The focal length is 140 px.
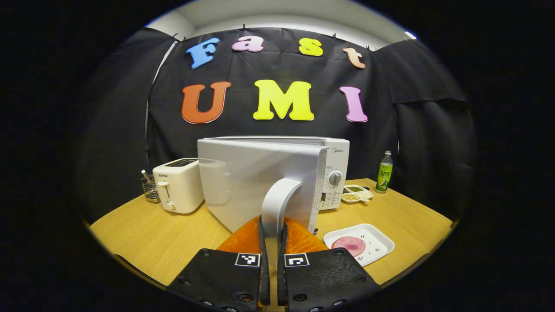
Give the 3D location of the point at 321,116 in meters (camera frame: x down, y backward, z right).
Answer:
(-0.276, -0.740, 0.269)

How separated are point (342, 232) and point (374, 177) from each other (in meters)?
0.788

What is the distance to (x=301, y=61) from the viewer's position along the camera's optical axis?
27.13 inches

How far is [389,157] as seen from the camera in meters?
0.437

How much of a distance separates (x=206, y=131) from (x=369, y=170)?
1.068 m

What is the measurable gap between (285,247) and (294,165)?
78 millimetres

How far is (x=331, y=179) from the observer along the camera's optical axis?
1.165 feet

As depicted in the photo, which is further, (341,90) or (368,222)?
(341,90)

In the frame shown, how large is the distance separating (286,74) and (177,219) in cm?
94.4

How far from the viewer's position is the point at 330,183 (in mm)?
358

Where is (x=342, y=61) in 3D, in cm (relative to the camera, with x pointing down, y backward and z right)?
(-81.1, -69.3, 49.3)

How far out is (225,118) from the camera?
2.271 feet

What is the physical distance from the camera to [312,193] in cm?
11.9

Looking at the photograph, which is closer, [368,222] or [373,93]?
[368,222]

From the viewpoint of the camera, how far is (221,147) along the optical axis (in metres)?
0.197

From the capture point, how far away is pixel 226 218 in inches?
9.40

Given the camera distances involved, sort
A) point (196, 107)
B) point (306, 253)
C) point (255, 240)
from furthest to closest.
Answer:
point (196, 107)
point (255, 240)
point (306, 253)

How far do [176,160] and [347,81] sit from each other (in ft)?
3.582

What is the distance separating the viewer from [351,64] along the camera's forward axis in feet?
2.291

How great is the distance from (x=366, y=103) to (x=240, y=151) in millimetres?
976

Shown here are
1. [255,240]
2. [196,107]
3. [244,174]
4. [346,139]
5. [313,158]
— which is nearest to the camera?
[255,240]

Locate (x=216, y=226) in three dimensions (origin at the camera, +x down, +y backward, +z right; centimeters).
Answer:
(19.5, -28.5, -14.8)
